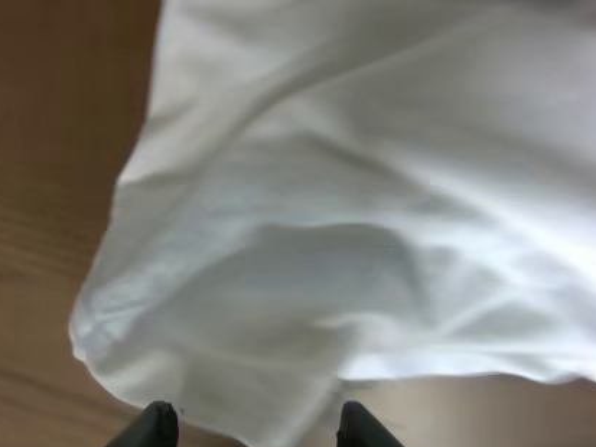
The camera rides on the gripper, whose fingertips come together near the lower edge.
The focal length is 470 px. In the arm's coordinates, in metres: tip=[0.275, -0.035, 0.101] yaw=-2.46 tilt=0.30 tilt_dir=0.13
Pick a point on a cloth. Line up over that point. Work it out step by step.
Cloth: at (410, 199)
Where the gripper would land: (310, 273)
Error right in the picture ≈ 0.035 m
Error up in the picture ≈ 0.031 m
Picture right, in the arm's axes = (cos(yaw), sin(yaw)) = (cos(-2.46), sin(-2.46)) = (-0.777, -0.630)
Picture up, in the arm's axes = (-sin(yaw), cos(yaw)) = (0.630, -0.777)
Move = error right × picture right + error up × picture up = 0.035 × (-0.777, -0.630) + 0.031 × (0.630, -0.777) = (-0.008, -0.046) m
New position = tip + move = (0.275, -0.035) + (-0.008, -0.046) = (0.267, -0.081) m
Distance to move = √((-0.008)² + (-0.046)²) = 0.047 m
Lined up before moving (within 0.02 m)? 0.047 ≥ 0.02, so no
